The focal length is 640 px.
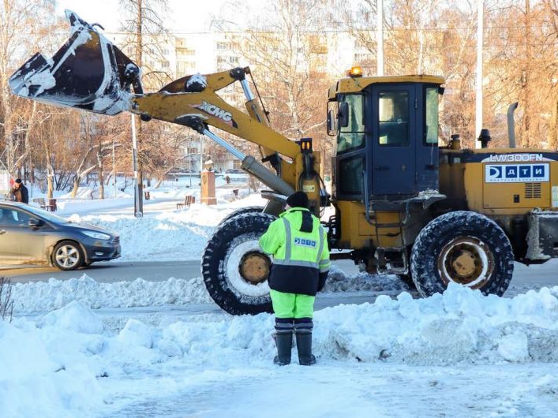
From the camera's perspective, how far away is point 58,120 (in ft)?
140

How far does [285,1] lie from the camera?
29425mm

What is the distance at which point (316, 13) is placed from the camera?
3037 centimetres

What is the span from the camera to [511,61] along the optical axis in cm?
2302

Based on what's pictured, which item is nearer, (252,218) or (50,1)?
(252,218)

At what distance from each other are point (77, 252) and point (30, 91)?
5.97 meters

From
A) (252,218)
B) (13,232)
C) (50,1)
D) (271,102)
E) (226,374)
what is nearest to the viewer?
(226,374)

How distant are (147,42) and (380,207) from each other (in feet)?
58.8

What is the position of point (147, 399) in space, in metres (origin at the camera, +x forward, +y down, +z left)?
(4.98, 1.48, 1.02)

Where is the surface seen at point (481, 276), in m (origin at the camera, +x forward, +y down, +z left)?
(8.41, 0.90, -2.70)

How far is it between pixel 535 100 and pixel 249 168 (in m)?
16.3

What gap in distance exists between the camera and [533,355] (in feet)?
19.4

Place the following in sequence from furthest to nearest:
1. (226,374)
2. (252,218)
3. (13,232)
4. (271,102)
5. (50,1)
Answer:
(50,1) → (271,102) → (13,232) → (252,218) → (226,374)

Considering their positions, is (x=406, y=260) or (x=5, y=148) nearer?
(x=406, y=260)

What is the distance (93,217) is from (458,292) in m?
15.4

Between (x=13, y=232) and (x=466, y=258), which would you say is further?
(x=13, y=232)

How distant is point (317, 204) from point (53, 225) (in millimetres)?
7104

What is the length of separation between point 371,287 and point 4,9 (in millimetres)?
27743

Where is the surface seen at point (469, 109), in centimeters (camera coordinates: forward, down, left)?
(3072, -485, -923)

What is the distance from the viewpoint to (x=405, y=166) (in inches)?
340

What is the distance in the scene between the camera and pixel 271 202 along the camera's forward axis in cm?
933

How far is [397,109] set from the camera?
8.62m

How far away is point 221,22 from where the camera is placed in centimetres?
3117
